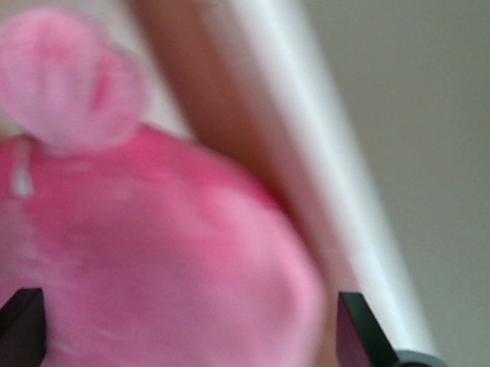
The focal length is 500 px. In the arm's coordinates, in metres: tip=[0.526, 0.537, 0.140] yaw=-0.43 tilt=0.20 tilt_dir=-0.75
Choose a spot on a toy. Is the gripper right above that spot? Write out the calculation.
Toy: pixel (172, 270)
Going straight down, the gripper lands at: (194, 298)
Gap right in the image ≈ -0.007 m
Gap up in the image ≈ 0.010 m
Image right, in the arm's axes = (cos(yaw), sin(yaw)) = (cos(-0.43), sin(-0.43)) = (0.909, -0.417)
Image up, in the arm's axes = (-sin(yaw), cos(yaw)) = (0.417, 0.909)
Move = gap right × image right + gap up × image up = -0.007 × (0.909, -0.417) + 0.010 × (0.417, 0.909) = (-0.002, 0.012) m
New position = tip + move = (0.526, 0.537) + (-0.002, 0.012) = (0.524, 0.549) m
Length of the move = √((-0.002)² + 0.012²) = 0.012 m
Lined up (within 0.02 m)? 0.012 < 0.02, so yes
